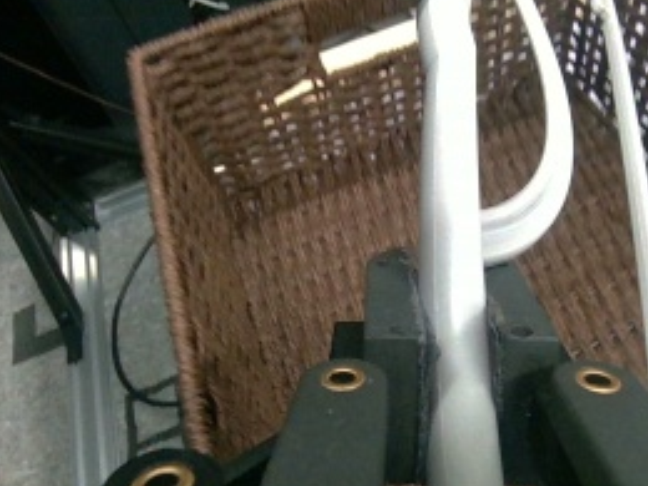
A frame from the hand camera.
Query: Find which of the spot at pixel column 61, row 417 and the spot at pixel column 362, row 76 lies farther from the camera. Reply in plain English.
Result: The farther one is the spot at pixel column 61, row 417.
Query: When you look at this picture and think about how far things are from the camera, which would you say is nearer, the spot at pixel column 255, row 163 or the spot at pixel column 599, row 220? Reply in plain English.
Result: The spot at pixel column 599, row 220, it seems.
Query: In this picture, how far from the camera is the spot at pixel column 497, row 61? Reply in plain English.
Result: It's about 339 millimetres away.
Query: Guess how far the spot at pixel column 405, row 223 is from the lens. Reply in plain English.
Result: Somewhere near 329 millimetres.
